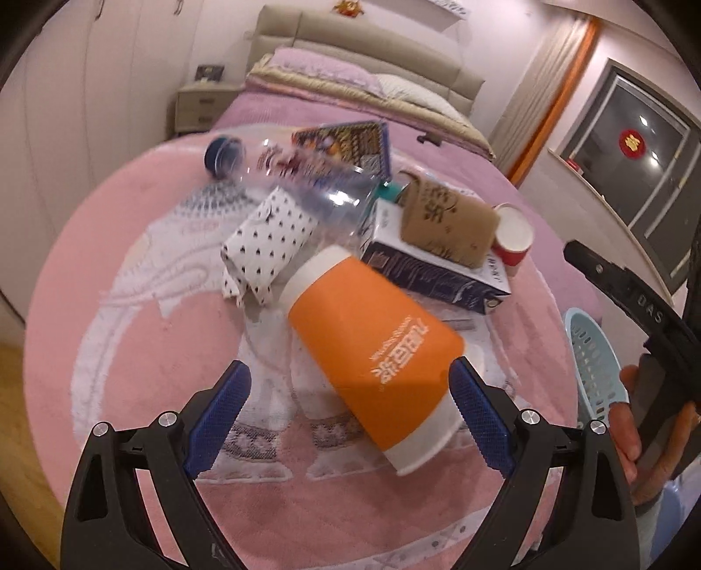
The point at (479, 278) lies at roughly 7.8 inches from the camera.
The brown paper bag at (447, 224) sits 7.2 inches from the camera.
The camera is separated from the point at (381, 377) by 4.7 inches.
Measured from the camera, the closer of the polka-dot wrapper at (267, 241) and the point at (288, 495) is the point at (288, 495).
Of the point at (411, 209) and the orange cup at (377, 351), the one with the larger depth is the point at (411, 209).
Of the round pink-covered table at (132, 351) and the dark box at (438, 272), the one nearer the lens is the round pink-covered table.
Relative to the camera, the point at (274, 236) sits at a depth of 6.1 inches.
